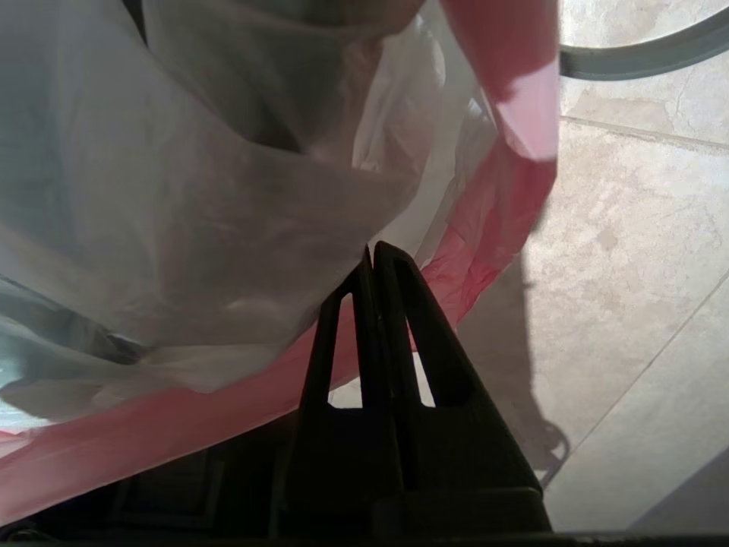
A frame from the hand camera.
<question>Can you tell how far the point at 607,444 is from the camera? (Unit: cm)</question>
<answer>Approx. 60.2 centimetres</answer>
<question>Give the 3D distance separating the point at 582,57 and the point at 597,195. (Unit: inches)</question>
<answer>Approx. 4.1 inches</answer>
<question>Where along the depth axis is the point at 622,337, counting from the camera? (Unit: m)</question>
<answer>Approx. 0.470 metres</answer>
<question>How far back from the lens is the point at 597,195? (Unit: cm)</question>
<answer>Approx. 37.1 centimetres</answer>
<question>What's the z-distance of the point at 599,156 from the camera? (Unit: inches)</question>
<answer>Approx. 13.8 inches</answer>
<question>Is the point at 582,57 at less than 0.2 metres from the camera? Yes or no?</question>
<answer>No</answer>
